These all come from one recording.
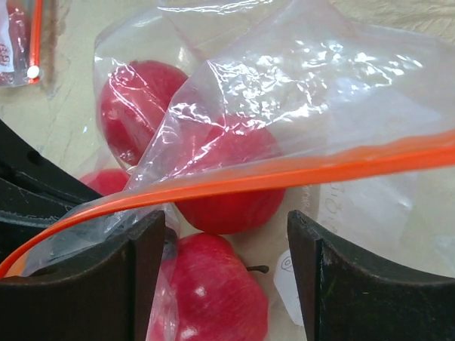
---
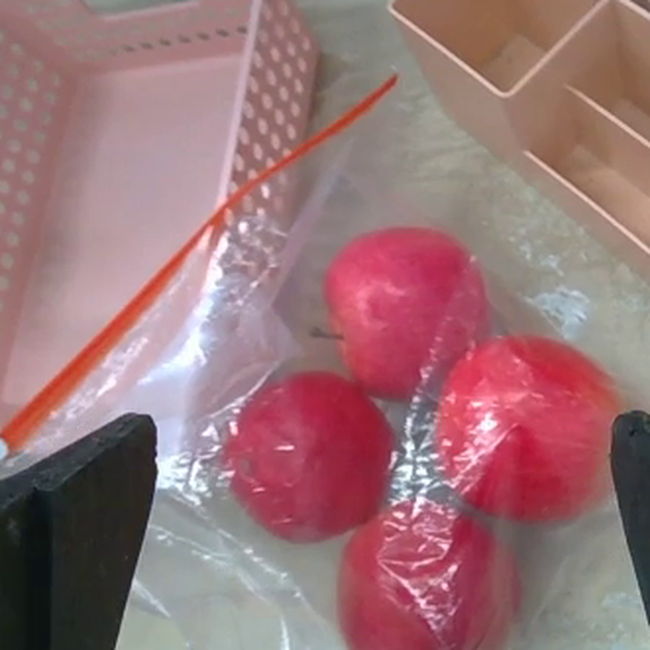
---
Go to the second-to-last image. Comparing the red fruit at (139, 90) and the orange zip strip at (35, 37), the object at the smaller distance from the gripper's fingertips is the red fruit.
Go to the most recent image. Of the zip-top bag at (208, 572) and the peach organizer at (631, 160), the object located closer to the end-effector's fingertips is the zip-top bag.
